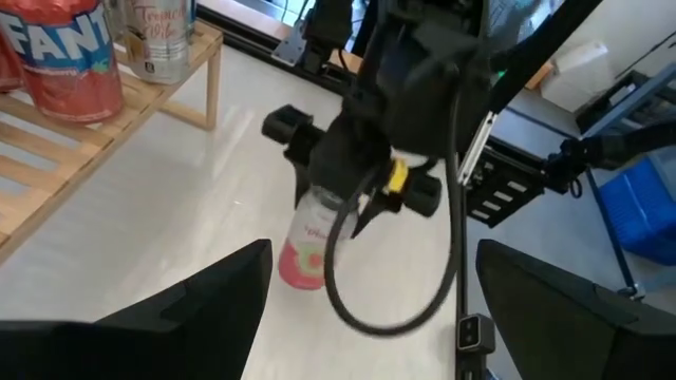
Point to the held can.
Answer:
(304,245)

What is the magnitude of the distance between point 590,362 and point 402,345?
1.459 feet

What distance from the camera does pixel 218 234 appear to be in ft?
1.540

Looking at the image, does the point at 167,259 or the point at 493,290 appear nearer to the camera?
the point at 493,290

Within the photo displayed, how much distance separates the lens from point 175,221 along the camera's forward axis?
1.508ft

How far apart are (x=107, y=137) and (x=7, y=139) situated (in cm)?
6.6

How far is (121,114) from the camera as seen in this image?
323mm

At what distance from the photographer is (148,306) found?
0.206 feet

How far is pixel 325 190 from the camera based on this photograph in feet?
0.921

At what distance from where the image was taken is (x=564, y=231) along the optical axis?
85.44 inches

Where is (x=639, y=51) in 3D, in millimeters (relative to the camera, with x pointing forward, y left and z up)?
(2958, -2608, 1244)

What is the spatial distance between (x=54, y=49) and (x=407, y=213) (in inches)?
20.02

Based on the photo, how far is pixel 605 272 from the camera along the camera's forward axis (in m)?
2.071

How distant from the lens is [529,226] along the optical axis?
207.8 cm

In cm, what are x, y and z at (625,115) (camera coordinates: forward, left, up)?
(255.3, -215.0, 58.9)

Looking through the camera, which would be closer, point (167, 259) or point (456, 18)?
point (456, 18)

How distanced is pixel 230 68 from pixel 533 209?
214.0cm

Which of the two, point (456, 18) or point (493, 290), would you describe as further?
point (456, 18)
